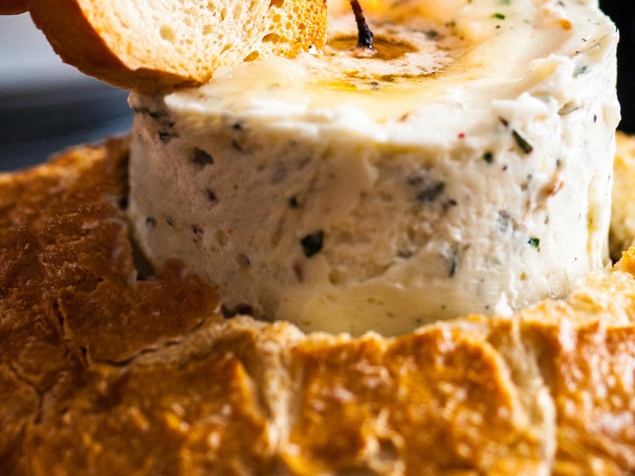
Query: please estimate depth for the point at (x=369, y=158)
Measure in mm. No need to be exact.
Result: 208 millimetres
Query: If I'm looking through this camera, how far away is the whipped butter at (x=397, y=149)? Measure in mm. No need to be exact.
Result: 207 millimetres
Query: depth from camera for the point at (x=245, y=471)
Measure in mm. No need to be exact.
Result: 198 millimetres
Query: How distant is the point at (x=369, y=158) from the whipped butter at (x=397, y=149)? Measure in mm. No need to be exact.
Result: 4 millimetres
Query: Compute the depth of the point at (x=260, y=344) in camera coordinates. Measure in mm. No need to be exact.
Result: 208 millimetres
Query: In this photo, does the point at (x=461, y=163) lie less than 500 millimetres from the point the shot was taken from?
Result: yes
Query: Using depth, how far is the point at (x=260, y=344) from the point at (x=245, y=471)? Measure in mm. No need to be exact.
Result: 18 millimetres
